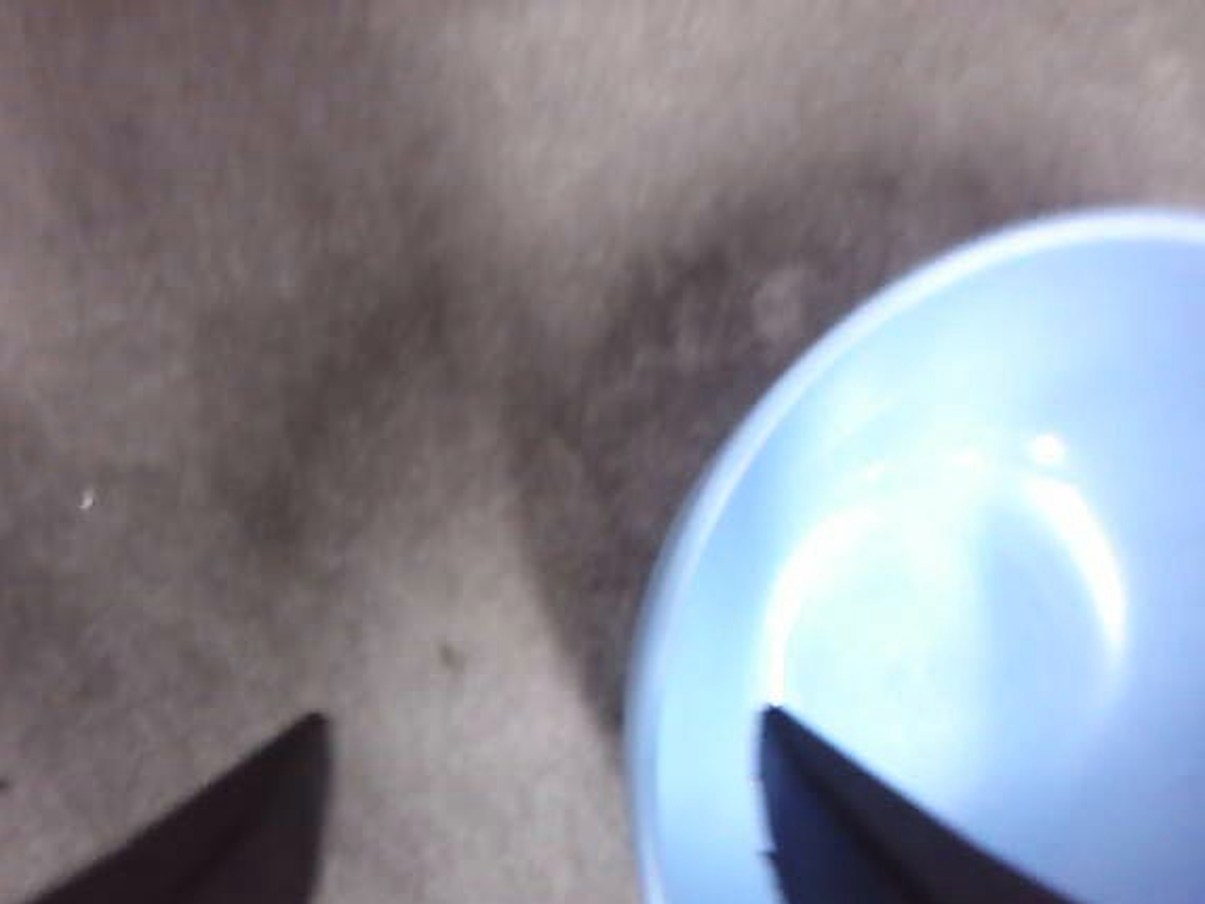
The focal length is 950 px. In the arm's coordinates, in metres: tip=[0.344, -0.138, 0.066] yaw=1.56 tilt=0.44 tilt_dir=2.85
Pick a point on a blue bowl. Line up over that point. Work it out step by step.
Blue bowl: at (940, 548)
Where the gripper would land: (521, 693)
Error right in the picture ~ 0.072 m
Error up in the picture ~ 0.025 m
Picture right, in the arm's axes = (cos(yaw), sin(yaw)) = (cos(1.56), sin(1.56)) = (0.011, 1.000)
Picture up, in the arm's axes = (-sin(yaw), cos(yaw)) = (-1.000, 0.011)
Move = error right * picture right + error up * picture up = 0.072 * (0.011, 1.000) + 0.025 * (-1.000, 0.011) = (-0.024, 0.072) m
Goal = tip + move = (0.344, -0.138) + (-0.024, 0.072) = (0.320, -0.066) m
Distance to move = sqrt((-0.024)**2 + 0.072**2) = 0.076 m
Lined up before the move (within 0.02 m)? 0.076 >= 0.02, so no
